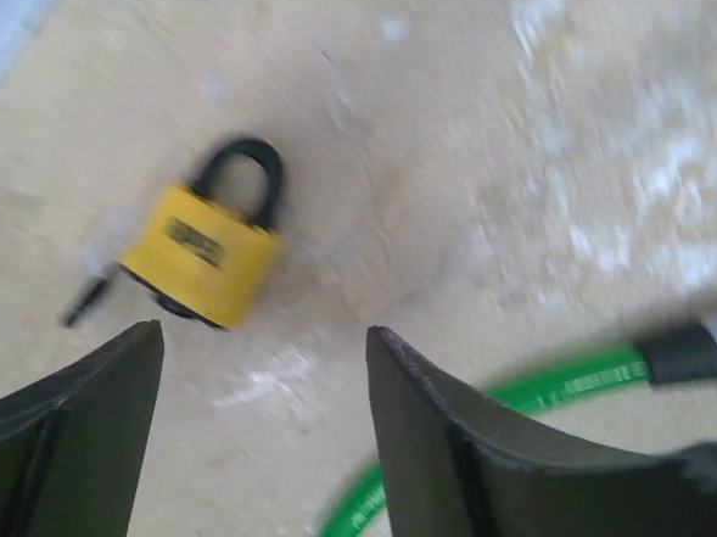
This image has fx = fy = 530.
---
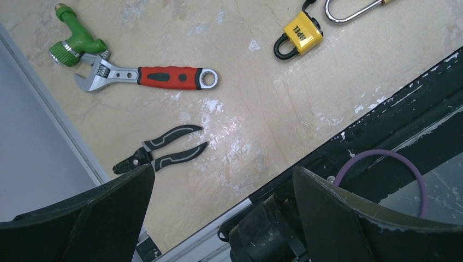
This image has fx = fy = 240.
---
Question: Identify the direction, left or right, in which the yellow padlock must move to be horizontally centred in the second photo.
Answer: left

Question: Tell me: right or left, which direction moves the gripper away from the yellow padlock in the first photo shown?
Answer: right

